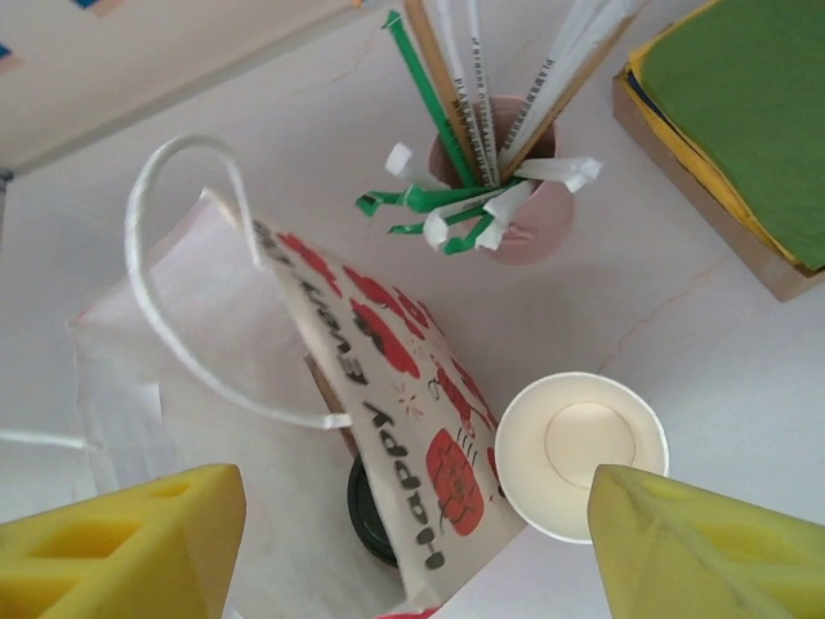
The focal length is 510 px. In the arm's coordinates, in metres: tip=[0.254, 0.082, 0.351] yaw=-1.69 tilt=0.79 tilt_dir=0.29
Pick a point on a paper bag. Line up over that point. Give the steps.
Paper bag: pixel (388, 341)
Spot straight below the gripper: (570, 448)
Gap right in the picture ≈ -0.079 m
Gap up in the picture ≈ 0.060 m
Picture right, in the arm's axes = (cos(yaw), sin(yaw)) = (cos(-1.69), sin(-1.69)) = (-0.119, -0.993)
Picture up, in the arm's axes = (-sin(yaw), cos(yaw)) = (0.993, -0.119)
Move = gap right × picture right + gap up × picture up = -0.079 × (-0.119, -0.993) + 0.060 × (0.993, -0.119) = (0.069, 0.071) m
New position = tip + move = (0.254, 0.082) + (0.069, 0.071) = (0.323, 0.153) m
Length of the move = √(0.069² + 0.071²) = 0.099 m
Lined up to begin with (within 0.02 m)? 0.099 ≥ 0.02, so no
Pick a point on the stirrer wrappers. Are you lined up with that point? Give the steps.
Stirrer wrappers: pixel (563, 71)
Spot straight below the gripper: (570, 448)
Gap right in the picture ≈ 0.023 m
Gap up in the picture ≈ 0.222 m
Picture right, in the arm's axes = (cos(yaw), sin(yaw)) = (cos(-1.69), sin(-1.69)) = (-0.119, -0.993)
Picture up, in the arm's axes = (-sin(yaw), cos(yaw)) = (0.993, -0.119)
Move = gap right × picture right + gap up × picture up = 0.023 × (-0.119, -0.993) + 0.222 × (0.993, -0.119) = (0.218, -0.049) m
New position = tip + move = (0.254, 0.082) + (0.218, -0.049) = (0.472, 0.033) m
Length of the move = √(0.218² + (-0.049)²) = 0.223 m
Lined up (within 0.02 m)? 0.223 ≥ 0.02, so no
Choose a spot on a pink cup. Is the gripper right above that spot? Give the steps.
Pink cup: pixel (542, 231)
Spot straight below the gripper: (570, 448)
Gap right in the picture ≈ -0.007 m
Gap up in the picture ≈ 0.160 m
Picture right, in the arm's axes = (cos(yaw), sin(yaw)) = (cos(-1.69), sin(-1.69)) = (-0.119, -0.993)
Picture up, in the arm's axes = (-sin(yaw), cos(yaw)) = (0.993, -0.119)
Move = gap right × picture right + gap up × picture up = -0.007 × (-0.119, -0.993) + 0.160 × (0.993, -0.119) = (0.160, -0.012) m
New position = tip + move = (0.254, 0.082) + (0.160, -0.012) = (0.414, 0.070) m
Length of the move = √(0.160² + (-0.012)²) = 0.160 m
Lined up (within 0.02 m)? 0.160 ≥ 0.02, so no
